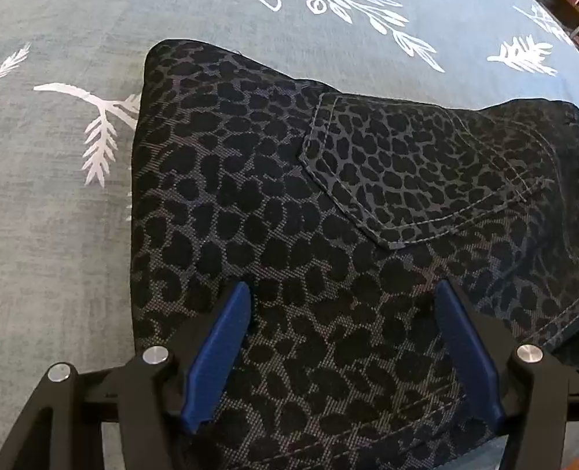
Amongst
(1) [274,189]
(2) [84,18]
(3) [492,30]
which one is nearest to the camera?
(1) [274,189]

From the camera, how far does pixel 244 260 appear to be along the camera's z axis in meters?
0.127

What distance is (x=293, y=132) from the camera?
0.495 ft

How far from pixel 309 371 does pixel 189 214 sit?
69 mm

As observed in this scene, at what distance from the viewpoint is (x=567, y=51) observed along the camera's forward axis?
0.531 meters

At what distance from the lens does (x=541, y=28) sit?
1.720ft

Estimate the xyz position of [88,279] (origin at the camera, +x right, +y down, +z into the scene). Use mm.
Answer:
(-91, 22, 141)

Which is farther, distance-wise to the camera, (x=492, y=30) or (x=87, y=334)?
(x=492, y=30)

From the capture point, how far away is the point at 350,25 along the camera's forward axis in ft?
0.994

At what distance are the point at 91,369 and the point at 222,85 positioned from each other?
0.139 m

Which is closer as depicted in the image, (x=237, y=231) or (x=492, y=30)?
(x=237, y=231)

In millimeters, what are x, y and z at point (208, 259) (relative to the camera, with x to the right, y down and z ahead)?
(-29, 9, 125)

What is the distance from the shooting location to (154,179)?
0.131 metres

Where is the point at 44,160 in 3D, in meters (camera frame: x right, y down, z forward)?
(-0.134, -0.034, 0.156)

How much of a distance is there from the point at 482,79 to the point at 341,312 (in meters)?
0.354

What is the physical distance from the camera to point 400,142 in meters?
0.171

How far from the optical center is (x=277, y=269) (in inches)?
5.07

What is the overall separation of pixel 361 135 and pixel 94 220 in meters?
0.136

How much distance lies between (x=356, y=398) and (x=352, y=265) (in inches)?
1.97

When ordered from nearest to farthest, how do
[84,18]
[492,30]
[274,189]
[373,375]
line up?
[373,375] → [274,189] → [84,18] → [492,30]

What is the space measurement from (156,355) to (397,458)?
91 mm

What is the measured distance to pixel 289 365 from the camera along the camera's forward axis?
0.376 ft

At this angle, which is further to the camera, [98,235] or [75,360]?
[98,235]
